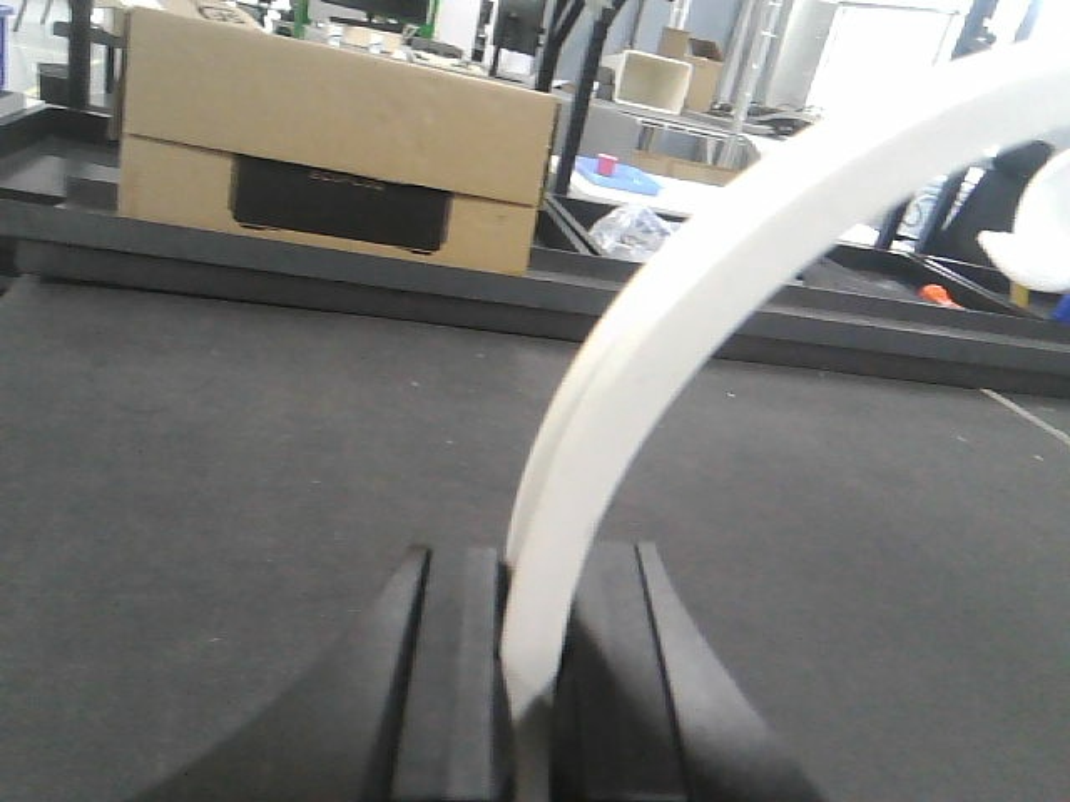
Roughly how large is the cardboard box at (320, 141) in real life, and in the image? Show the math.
Physical size ~ 44.9 cm
Endpoints: (126, 111), (544, 176)
Apparent size = sqrt((544 - 126)**2 + (176 - 111)**2) = 423 px
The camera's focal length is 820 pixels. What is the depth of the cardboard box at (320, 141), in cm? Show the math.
Distance = focal length * physical size / apparent size = 820 * 44.9 / 423 = 87.0 cm
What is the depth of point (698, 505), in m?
0.753
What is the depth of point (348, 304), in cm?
96.7
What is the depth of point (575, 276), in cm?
124.6
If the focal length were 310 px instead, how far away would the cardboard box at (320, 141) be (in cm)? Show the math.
Distance = focal length * physical size / apparent size = 310 * 44.9 / 423 = 32.9 cm
